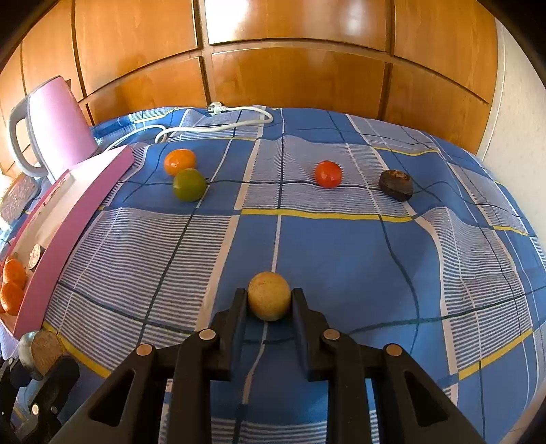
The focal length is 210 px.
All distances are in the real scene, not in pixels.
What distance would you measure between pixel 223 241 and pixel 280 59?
0.393 m

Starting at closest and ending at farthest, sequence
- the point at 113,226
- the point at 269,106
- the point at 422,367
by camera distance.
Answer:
the point at 422,367 → the point at 113,226 → the point at 269,106

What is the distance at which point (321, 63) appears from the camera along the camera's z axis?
0.304 meters

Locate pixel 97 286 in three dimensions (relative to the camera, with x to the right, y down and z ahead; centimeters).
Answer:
(-14.3, 4.1, 13.0)

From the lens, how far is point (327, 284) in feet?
0.434

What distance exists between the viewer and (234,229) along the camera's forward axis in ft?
0.554

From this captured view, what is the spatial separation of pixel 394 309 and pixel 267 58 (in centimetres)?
45.8

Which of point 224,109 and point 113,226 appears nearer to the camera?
point 113,226

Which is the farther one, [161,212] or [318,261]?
[161,212]

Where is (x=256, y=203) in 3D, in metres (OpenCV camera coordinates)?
(-0.010, -0.031, 0.190)

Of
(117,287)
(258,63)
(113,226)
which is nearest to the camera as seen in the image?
(117,287)

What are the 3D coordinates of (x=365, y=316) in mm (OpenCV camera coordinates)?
(60, 48, 113)

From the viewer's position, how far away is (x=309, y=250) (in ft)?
0.500

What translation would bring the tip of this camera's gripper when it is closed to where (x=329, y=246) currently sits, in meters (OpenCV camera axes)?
(0.045, -0.030, 0.025)

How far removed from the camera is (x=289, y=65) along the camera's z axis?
316mm

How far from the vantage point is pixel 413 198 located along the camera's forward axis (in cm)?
18.8

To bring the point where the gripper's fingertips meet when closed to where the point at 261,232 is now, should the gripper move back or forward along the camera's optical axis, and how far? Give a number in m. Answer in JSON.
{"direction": "forward", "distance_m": 0.037}

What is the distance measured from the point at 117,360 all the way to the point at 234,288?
9.8 centimetres

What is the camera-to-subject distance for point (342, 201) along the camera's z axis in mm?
189

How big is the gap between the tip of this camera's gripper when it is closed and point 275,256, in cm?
3.1

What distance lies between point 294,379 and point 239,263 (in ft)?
0.281

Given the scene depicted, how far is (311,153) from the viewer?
0.249m

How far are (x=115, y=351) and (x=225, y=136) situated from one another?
302 mm

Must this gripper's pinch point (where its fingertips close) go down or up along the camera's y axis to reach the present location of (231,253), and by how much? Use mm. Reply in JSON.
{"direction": "up", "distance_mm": 25}

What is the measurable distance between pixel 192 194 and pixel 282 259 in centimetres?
10.7

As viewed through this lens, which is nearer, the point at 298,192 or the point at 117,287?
the point at 117,287

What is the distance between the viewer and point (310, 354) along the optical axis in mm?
70
